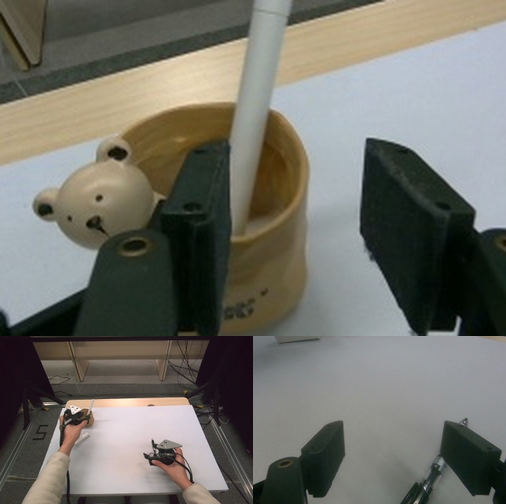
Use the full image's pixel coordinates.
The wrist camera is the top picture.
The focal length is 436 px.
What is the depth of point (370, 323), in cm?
18.7
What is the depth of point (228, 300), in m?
0.156
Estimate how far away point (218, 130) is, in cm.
18.2
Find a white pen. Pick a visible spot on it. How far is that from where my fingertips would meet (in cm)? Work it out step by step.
Where the fingertips would meet: pixel (298, 173), depth ≈ 11.4 cm
White pen: pixel (262, 54), depth ≈ 15.9 cm
Forward = object depth - fingertip depth = 15.9 - 11.4 = 4.5 cm
Right of the fingertips ≈ -0.9 cm
Down from the fingertips ≈ -4.0 cm
Total distance = sqrt(forward^2 + right^2 + down^2) = sqrt(4.5^2 + (-0.9)^2 + (-4.0)^2) = 6.1 cm
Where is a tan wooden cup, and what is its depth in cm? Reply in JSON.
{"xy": [269, 205], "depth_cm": 21.2}
